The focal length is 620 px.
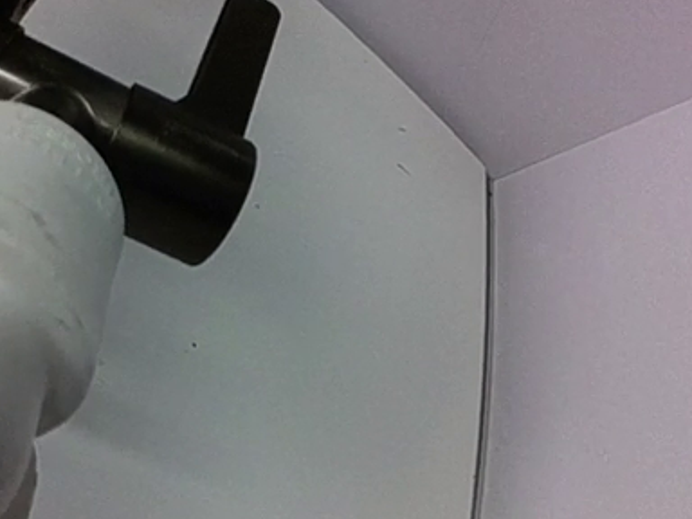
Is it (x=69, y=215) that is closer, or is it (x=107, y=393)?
(x=69, y=215)

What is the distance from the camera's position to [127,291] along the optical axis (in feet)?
1.349

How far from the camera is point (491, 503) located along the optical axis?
0.691m

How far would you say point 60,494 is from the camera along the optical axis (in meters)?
0.329

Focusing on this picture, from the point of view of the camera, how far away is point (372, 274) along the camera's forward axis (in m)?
0.632

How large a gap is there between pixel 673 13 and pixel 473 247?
414 millimetres

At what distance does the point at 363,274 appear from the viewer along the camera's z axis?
619mm

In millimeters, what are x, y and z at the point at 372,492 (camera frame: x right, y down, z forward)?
(27, 210, 536)

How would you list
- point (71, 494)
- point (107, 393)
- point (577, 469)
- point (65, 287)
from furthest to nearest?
point (577, 469), point (107, 393), point (71, 494), point (65, 287)

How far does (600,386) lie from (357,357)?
314mm

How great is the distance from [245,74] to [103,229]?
82 millimetres

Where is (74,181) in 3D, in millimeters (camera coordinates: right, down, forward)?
(-32, -10, 68)

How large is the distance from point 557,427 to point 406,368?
216 millimetres

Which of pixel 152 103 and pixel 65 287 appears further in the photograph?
pixel 152 103

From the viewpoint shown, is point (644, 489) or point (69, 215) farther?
point (644, 489)

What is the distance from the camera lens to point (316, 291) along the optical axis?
55.9 cm

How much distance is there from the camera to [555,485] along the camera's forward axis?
651mm

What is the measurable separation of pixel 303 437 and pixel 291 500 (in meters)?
0.055

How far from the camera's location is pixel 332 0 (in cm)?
75.2

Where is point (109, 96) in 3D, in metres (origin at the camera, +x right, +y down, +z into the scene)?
(-0.043, -0.031, 0.106)

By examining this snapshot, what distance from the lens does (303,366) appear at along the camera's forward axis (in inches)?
20.46

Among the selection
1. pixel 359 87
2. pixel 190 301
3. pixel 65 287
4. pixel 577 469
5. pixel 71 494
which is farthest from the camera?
pixel 359 87
